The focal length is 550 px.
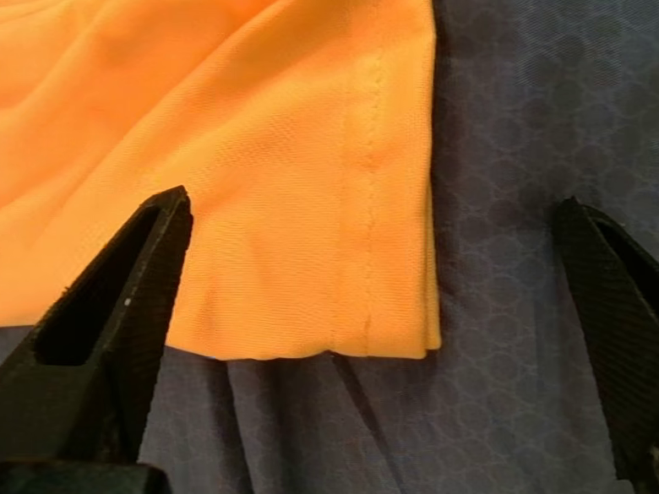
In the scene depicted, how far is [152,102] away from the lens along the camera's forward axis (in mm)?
151

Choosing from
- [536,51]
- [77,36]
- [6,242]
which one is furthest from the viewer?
[6,242]

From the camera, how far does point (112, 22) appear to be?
0.139m

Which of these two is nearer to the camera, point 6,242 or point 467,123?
point 467,123

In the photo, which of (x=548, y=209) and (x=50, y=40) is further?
(x=50, y=40)

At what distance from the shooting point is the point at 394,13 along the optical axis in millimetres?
125

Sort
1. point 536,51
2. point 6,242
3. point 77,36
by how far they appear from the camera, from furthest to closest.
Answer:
point 6,242, point 77,36, point 536,51

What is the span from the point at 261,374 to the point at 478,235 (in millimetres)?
69

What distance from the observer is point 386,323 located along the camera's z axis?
0.133 m

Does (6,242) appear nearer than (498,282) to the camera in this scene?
No

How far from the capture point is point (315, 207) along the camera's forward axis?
13.8 cm

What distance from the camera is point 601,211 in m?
0.121

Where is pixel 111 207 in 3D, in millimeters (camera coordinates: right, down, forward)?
(-65, -12, 161)

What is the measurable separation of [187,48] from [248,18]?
0.064 ft

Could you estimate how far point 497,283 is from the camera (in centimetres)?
13.0

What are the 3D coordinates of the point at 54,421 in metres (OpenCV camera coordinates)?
(-0.034, 0.021, 0.067)

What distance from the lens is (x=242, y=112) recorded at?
140mm

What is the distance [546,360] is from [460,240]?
0.034 meters

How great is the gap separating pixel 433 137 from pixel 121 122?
9.0 centimetres

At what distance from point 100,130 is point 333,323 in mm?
90

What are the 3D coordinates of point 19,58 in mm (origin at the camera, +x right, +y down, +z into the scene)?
(-96, -59, 166)

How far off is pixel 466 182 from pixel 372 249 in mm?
28

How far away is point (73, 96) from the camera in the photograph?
0.511 ft
